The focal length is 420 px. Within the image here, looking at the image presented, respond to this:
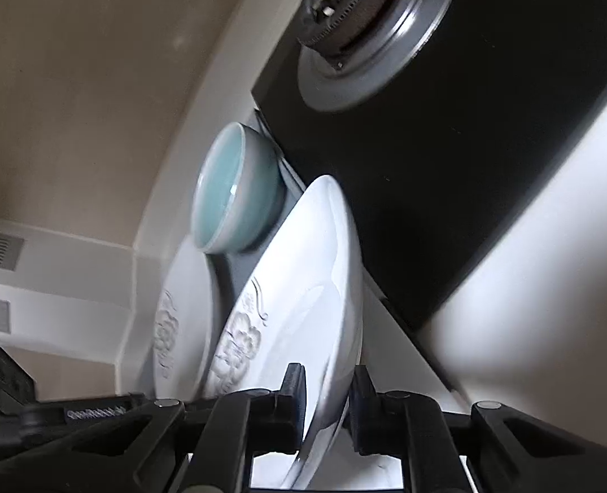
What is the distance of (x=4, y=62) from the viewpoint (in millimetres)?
438

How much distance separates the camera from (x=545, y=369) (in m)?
0.14

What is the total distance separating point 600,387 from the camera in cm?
12.2

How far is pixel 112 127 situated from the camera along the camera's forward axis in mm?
562

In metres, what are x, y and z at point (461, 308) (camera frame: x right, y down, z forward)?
(0.073, 0.028, 0.186)

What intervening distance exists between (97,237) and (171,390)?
1.129 feet

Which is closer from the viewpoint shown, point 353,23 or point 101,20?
point 353,23

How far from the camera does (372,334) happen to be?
22.2 cm

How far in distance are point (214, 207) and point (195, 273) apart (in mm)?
90

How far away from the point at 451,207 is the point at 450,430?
13.9cm

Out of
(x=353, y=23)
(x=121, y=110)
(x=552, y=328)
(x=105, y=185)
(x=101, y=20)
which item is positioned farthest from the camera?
(x=105, y=185)

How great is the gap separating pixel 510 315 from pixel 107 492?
16.4 cm

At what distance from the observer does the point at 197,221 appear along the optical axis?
0.41 meters

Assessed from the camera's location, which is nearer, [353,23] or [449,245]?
[449,245]

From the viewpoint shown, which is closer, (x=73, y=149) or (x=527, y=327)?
(x=527, y=327)

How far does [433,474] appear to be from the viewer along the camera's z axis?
2.35 inches

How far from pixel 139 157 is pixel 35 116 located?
18.1 cm

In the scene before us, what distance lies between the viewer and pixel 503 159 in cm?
17.8

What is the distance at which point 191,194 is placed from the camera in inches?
24.76

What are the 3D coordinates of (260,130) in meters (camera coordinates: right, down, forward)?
(-0.046, -0.122, 0.428)

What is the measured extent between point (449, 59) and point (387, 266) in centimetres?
12.8

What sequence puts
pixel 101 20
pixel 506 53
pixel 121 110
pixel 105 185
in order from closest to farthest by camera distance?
pixel 506 53 → pixel 101 20 → pixel 121 110 → pixel 105 185

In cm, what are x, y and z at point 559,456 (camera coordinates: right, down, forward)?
(4.8, 3.9, 6.1)
